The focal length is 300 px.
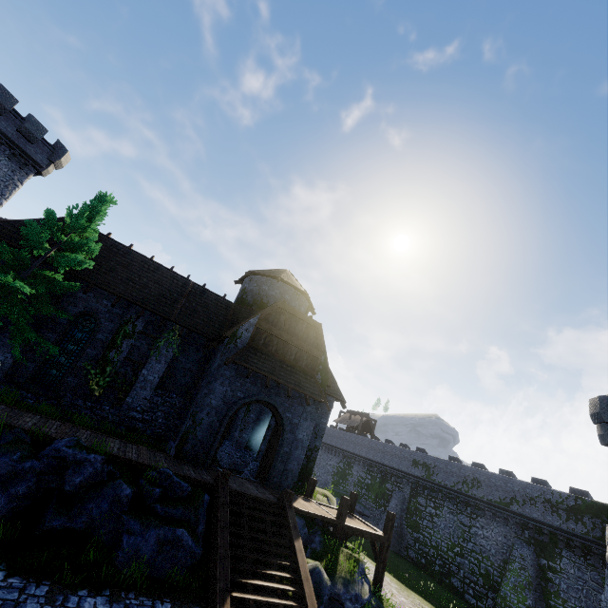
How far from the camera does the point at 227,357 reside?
1497 centimetres

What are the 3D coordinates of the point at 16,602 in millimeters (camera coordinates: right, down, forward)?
(-5672, 5897, 6000)

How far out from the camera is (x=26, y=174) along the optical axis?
26.8 metres

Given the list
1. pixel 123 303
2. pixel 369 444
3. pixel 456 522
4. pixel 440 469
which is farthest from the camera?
pixel 369 444

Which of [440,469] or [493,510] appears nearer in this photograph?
[493,510]

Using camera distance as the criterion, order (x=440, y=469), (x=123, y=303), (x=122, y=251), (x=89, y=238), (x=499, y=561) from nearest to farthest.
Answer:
(x=89, y=238)
(x=123, y=303)
(x=122, y=251)
(x=499, y=561)
(x=440, y=469)

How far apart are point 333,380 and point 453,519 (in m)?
21.4

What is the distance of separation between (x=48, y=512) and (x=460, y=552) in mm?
33730

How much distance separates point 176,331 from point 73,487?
9.26 m

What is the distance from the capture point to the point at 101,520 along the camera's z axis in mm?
8336

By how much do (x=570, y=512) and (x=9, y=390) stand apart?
36074mm

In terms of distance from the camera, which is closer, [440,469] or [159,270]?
[159,270]

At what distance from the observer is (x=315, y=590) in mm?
10250

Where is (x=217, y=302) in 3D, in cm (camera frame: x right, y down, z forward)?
(-568, -9, 1986)

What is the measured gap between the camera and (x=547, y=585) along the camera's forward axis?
73.4 feet

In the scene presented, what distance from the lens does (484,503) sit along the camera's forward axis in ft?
91.4

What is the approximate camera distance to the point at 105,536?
8156 millimetres

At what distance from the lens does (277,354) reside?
16688 mm

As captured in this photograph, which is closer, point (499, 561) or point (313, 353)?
point (313, 353)

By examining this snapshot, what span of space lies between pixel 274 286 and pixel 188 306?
591 cm

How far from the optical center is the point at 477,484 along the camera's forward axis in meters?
29.0

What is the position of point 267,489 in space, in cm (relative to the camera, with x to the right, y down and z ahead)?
(-172, 874, 1431)

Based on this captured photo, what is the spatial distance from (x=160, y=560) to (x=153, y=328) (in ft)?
36.0
